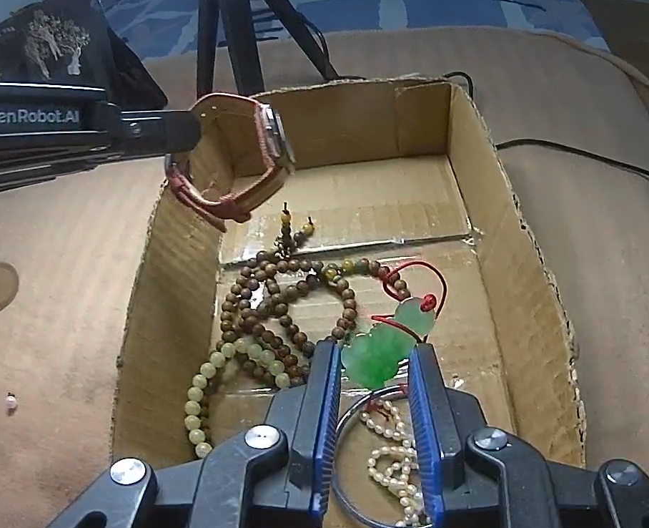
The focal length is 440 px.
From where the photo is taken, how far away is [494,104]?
330mm

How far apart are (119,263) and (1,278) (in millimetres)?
179

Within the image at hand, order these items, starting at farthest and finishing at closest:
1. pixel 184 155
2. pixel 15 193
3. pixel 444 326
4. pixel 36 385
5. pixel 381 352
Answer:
pixel 15 193 → pixel 36 385 → pixel 444 326 → pixel 184 155 → pixel 381 352

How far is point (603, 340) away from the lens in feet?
0.67

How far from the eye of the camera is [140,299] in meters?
0.20

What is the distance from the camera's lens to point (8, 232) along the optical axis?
351 millimetres

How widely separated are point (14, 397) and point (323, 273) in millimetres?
239

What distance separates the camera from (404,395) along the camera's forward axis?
203mm

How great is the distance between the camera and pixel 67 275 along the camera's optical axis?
0.30m

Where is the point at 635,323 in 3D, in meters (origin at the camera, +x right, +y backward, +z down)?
(0.177, -0.205, 0.037)

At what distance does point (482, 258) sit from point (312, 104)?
0.477ft

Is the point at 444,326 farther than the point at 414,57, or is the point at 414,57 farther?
the point at 414,57

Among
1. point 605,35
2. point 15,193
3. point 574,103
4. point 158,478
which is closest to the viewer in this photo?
point 158,478

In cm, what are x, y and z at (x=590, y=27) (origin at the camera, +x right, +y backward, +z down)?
(32.6, -41.6, -29.3)

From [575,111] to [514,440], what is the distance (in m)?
0.34

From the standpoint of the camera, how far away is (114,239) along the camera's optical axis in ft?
1.03

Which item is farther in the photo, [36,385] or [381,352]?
[36,385]

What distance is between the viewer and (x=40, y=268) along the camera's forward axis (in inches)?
12.28

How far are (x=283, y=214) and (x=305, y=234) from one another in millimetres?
18

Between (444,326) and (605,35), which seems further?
(605,35)

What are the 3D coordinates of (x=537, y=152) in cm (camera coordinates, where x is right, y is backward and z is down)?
(15.8, -29.3, -8.3)

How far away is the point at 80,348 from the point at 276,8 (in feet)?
0.94

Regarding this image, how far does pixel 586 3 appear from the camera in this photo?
3.718 ft
